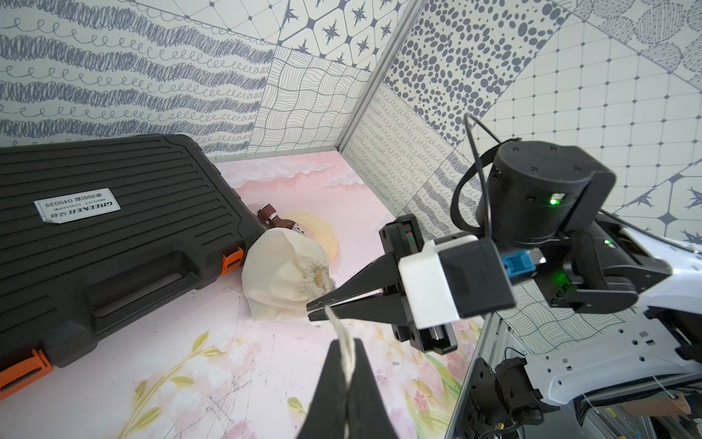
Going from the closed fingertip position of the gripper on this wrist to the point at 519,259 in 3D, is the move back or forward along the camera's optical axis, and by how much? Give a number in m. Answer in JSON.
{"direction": "forward", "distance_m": 0.112}

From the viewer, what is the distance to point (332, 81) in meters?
0.719

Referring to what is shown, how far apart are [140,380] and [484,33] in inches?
36.64

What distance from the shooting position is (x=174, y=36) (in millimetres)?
395

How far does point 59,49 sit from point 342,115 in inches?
26.23

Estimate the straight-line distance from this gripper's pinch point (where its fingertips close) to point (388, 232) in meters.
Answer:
0.116

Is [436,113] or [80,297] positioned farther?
[436,113]

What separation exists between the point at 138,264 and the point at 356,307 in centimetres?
30.4

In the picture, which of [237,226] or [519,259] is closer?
[519,259]

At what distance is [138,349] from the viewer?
0.322 metres

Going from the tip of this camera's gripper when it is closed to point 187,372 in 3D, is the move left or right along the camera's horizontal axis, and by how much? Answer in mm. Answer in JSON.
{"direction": "left", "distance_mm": 215}

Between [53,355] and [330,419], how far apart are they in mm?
358

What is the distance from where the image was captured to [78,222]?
0.307 m

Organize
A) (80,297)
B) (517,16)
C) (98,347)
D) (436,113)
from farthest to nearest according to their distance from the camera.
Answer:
(436,113) > (517,16) > (98,347) > (80,297)

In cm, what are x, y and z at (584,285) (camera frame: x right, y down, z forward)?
(19.5, 5.5, 20.1)

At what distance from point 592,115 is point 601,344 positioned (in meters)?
0.453

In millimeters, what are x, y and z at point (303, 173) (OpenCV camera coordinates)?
(-128, -112, 736)

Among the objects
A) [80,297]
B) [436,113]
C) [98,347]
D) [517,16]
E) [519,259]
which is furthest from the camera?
[436,113]

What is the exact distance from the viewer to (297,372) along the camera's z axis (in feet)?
1.301

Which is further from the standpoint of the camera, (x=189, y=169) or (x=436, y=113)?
(x=436, y=113)

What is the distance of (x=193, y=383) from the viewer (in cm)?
32.7

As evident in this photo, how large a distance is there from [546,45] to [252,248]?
2.458ft

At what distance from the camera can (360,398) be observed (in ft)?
0.216

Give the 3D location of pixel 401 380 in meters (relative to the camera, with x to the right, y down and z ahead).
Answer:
(0.106, 0.301, 0.475)

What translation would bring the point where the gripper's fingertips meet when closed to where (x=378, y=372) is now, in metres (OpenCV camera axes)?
(0.061, 0.230, 0.368)

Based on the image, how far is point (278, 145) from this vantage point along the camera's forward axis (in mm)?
754

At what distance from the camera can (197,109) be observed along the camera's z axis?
0.505 metres
